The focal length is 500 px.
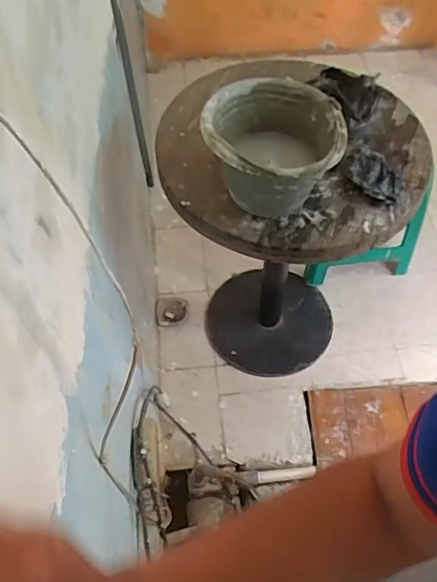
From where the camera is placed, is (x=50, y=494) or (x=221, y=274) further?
(x=221, y=274)

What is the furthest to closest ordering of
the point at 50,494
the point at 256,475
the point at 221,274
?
the point at 221,274 → the point at 256,475 → the point at 50,494

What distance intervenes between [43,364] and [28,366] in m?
0.047

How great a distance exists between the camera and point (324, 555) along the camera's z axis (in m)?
0.355

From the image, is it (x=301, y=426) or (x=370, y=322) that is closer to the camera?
(x=301, y=426)

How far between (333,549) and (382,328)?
4.666 ft

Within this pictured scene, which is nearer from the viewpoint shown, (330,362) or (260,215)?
(260,215)

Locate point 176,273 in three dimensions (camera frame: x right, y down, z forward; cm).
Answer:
(-15.0, -6.1, 188.4)

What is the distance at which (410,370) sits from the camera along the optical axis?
160.5 cm

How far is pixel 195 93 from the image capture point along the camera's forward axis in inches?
51.11

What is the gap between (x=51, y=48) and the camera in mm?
794

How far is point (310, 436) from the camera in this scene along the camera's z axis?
4.915 ft

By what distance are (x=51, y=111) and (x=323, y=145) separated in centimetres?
49.4

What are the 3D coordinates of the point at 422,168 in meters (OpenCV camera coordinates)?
(0.434, -0.258, 1.060)

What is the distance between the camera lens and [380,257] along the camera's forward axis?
5.768 feet

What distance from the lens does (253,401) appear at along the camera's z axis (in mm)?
1557

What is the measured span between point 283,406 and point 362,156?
828 mm

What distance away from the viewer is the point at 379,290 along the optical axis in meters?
1.776

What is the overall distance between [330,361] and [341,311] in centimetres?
19.5

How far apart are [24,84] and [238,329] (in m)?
1.152

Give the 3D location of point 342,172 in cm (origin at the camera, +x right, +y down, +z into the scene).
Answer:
(26.3, -24.9, 106.5)

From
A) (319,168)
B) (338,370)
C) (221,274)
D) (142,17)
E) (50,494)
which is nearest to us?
(50,494)

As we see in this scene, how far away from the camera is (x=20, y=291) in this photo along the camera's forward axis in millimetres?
542
